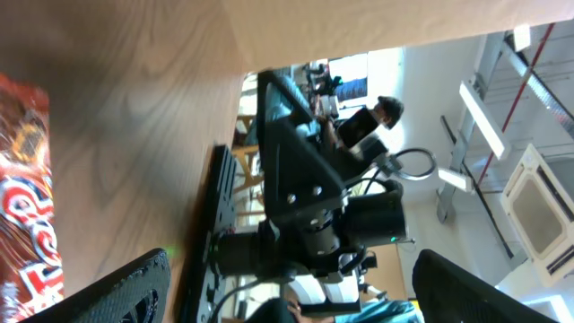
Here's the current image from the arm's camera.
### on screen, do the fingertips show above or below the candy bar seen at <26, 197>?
below

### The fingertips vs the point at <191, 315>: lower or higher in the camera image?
higher

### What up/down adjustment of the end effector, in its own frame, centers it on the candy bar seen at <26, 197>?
down by 31 millimeters

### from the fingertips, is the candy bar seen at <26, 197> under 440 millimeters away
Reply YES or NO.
YES

